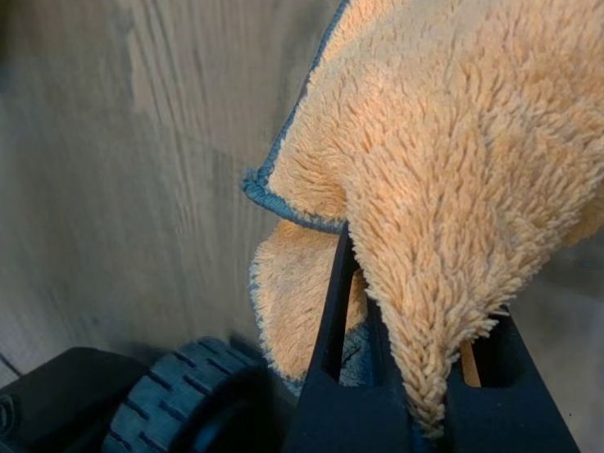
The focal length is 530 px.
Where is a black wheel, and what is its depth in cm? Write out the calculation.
Position in the image: (201, 375)
Opposite edges: (142, 377), (196, 430)
Size in pixels = sqrt((196 - 142)^2 + (430 - 377)^2) = 76 px
Real size: about 5.7 cm
Depth = focal length * real size / size in pixels = 530 * 5.7 / 76 = 39.8 cm
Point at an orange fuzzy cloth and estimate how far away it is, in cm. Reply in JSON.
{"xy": [470, 142], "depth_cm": 8.6}
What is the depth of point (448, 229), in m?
0.085
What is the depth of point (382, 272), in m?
0.088
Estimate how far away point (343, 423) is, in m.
0.076
